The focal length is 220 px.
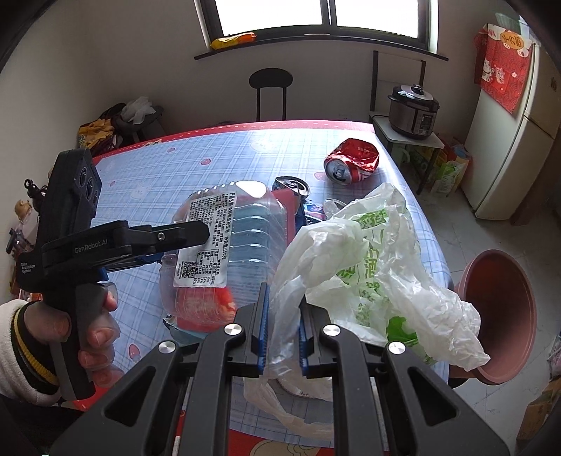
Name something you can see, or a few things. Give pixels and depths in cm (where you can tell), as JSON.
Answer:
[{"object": "crumpled white plastic bag", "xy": [368, 266], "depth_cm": 11.8}, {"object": "fridge", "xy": [515, 140]}, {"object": "reddish-brown bin", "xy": [501, 316]}, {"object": "rice cooker", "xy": [414, 108], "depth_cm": 78.1}, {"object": "blue can", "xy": [291, 184]}, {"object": "crushed red can", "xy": [354, 161], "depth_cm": 32.3}]

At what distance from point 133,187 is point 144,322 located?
38.5 centimetres

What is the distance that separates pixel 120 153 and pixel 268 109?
0.94 meters

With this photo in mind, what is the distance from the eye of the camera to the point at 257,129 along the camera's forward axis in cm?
52.2

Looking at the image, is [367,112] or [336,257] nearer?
[336,257]

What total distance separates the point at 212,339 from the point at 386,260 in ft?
0.34

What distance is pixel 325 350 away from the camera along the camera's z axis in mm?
67

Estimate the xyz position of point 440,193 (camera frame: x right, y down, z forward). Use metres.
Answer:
(1.147, -0.281, 1.202)

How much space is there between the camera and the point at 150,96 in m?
1.06

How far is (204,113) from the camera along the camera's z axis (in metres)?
1.23

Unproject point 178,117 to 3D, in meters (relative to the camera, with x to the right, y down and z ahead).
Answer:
(-0.705, -0.809, 1.230)

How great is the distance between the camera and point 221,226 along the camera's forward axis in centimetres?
16.4

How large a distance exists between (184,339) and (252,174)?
323 mm

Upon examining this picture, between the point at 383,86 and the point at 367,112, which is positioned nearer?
the point at 383,86

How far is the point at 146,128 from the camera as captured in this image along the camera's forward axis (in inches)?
46.48

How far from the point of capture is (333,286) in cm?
11.5

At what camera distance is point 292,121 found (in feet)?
1.73

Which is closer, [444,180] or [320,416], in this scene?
[320,416]
